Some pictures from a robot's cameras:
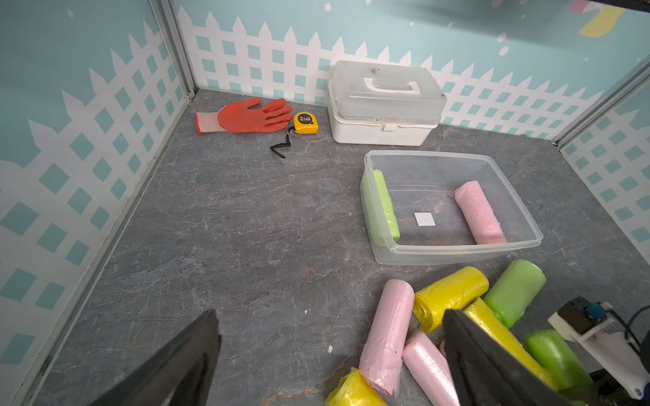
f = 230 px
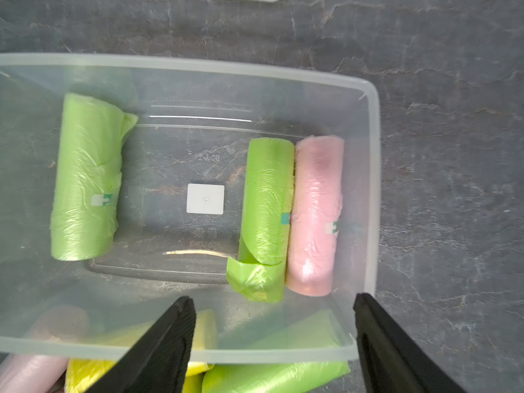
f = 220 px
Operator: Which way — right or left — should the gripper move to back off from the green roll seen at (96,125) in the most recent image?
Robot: Right.
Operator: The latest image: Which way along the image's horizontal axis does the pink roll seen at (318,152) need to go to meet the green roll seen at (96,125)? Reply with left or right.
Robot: Left.
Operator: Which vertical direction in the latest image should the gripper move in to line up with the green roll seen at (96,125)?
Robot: Up.
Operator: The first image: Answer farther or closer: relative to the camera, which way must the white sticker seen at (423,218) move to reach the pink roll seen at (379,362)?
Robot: Closer.
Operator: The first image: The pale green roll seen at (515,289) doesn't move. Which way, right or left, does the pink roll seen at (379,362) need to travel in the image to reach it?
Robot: Right.
